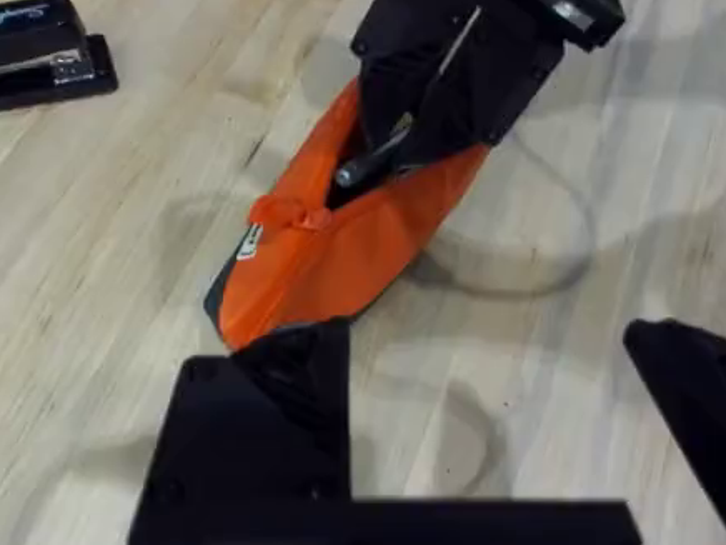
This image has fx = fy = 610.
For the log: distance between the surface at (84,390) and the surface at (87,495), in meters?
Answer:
roughly 0.06 m
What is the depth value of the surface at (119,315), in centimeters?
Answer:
The surface at (119,315) sits about 37 cm away.
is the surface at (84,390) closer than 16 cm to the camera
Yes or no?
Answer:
No.
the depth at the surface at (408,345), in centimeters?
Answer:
Somewhere near 40 cm.
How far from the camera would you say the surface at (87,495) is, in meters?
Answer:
Approximately 0.33 m.
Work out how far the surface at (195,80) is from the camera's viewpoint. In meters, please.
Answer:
The depth is 0.43 m.
